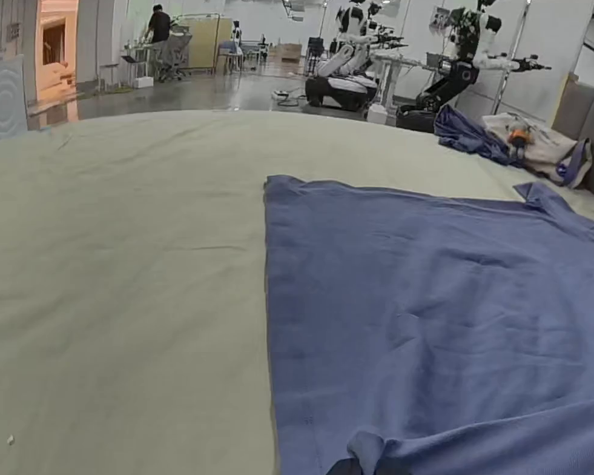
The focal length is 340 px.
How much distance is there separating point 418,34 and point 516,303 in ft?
19.61

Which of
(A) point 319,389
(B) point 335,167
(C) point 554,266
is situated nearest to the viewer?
(A) point 319,389

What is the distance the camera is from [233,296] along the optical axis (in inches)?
10.57

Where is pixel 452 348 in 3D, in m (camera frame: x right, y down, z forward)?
(0.113, 0.080, 0.224)

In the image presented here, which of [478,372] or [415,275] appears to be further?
[415,275]

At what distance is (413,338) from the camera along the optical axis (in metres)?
0.23

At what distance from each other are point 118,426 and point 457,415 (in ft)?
0.68

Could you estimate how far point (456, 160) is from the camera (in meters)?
0.76

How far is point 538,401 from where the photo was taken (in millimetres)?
177

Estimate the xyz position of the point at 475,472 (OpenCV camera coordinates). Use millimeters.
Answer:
(84, 112, 122)

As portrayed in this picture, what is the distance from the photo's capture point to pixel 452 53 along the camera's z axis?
2420 mm

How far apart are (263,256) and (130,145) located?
50.3 centimetres

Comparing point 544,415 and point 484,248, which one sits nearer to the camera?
point 544,415

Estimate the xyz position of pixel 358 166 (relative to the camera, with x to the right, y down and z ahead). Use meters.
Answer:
(0.102, -0.125, 0.592)

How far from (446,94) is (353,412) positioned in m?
2.79

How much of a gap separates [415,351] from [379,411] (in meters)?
0.06

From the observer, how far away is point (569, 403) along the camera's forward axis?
17.3cm

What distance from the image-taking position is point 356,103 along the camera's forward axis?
12.835ft

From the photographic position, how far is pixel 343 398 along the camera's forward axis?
0.19 m

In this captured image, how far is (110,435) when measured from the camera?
156 mm

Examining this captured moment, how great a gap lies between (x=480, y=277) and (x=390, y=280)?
0.10 meters

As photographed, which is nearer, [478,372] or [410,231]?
[478,372]

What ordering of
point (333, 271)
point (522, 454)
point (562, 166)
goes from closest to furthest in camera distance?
point (522, 454), point (333, 271), point (562, 166)
